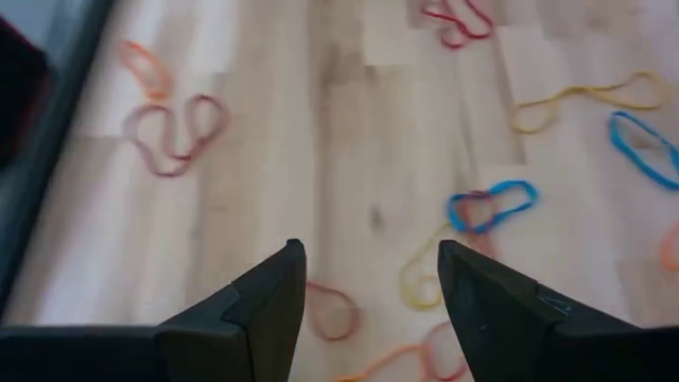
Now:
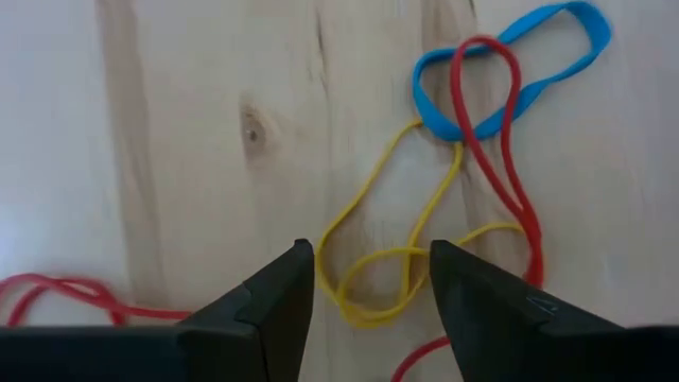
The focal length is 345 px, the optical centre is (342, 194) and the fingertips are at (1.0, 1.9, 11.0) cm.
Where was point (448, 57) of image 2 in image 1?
[462, 197]
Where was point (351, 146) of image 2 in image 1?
[418, 230]
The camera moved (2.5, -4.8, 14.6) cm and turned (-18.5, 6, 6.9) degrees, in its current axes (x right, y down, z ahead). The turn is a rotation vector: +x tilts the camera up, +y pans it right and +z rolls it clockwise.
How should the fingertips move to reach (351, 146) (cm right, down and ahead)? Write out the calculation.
In image 1: (418, 230)
Lens distortion: small
With the camera's turn undone = (418, 230) rotated by (18.5, -6, -6.9) degrees = (379, 110)
Parallax in y = 110 - 146 = -36 px
Pixels from centre = 110 - 194 = -84 px
Depth = (focal length * move down - pixels from centre * move ahead) / parallax = (345 * (-4.8) - (-84) * 14.6) / (-36) = (-1656 - (-1226.4)) / (-36) = -429.6 / (-36) = 11.9 cm
Right of the camera = (x - centre x) * depth / focal length = (351 - 342) * 11.9 / 345 = 0.3 cm
Down from the camera = (y - centre y) * depth / focal length = (146 - 194) * 11.9 / 345 = -1.7 cm
From the fingertips = (right, down, depth) - fingertips = (0.3, -1.7, 11.9) - (1.0, 1.9, 11.0) = (-0.7, -3.6, 0.9) cm
If I closed now, would that point be between the fingertips? no
